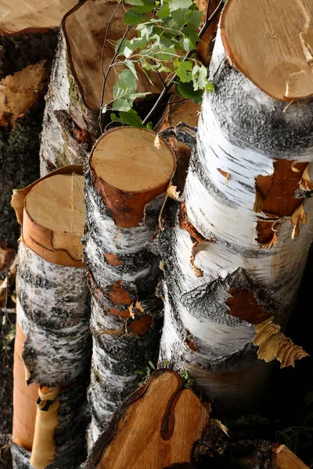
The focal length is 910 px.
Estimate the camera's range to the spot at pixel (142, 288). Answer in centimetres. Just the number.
124.8

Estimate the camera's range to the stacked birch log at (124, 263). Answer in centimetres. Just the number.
120.0

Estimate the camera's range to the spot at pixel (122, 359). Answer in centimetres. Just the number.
133.1

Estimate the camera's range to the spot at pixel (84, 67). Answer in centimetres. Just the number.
135.2

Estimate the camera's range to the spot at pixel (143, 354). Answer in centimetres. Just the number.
135.2

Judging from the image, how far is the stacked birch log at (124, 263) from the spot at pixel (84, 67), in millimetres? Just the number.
331

